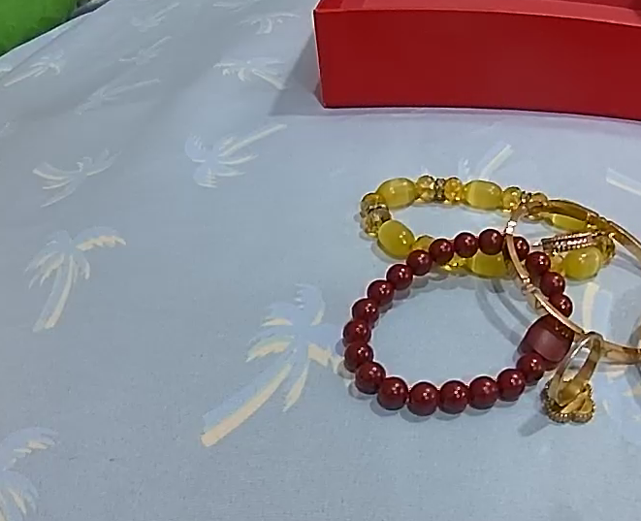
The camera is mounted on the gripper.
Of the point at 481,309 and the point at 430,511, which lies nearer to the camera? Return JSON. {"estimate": "point at 430,511"}
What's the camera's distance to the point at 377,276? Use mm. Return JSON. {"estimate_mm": 184}
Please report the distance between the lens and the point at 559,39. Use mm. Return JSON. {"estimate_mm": 237}
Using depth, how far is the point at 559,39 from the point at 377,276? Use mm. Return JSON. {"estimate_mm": 146}
